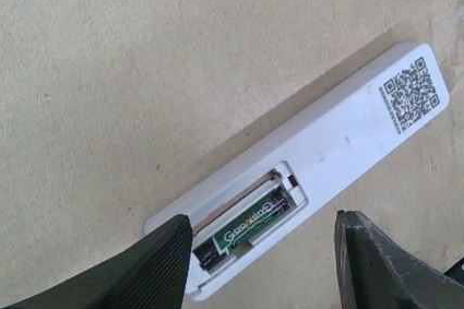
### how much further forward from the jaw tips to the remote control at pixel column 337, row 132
5.5 cm

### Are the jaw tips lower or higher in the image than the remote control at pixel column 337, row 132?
Lower

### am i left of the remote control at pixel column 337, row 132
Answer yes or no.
Yes

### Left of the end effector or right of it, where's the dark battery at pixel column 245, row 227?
Left

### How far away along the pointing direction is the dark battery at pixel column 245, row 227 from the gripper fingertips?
2.0 cm

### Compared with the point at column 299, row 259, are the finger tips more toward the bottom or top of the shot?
Top

